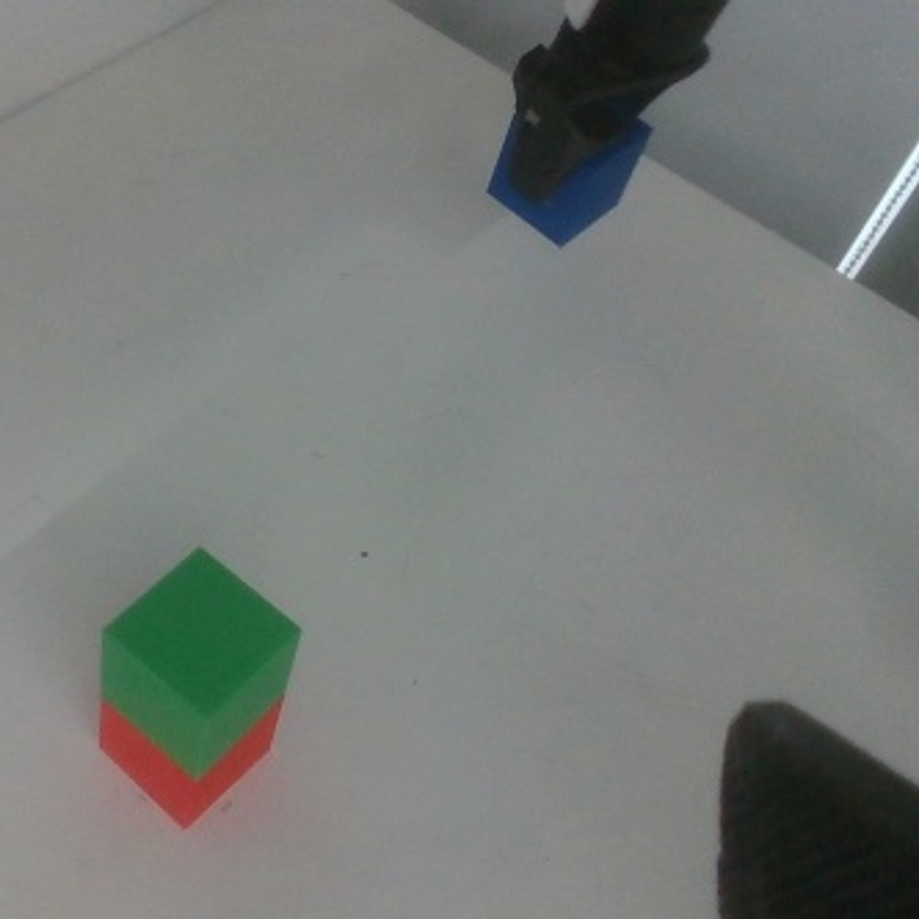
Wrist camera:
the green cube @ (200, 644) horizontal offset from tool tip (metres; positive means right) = -0.039
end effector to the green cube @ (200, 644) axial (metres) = 0.274
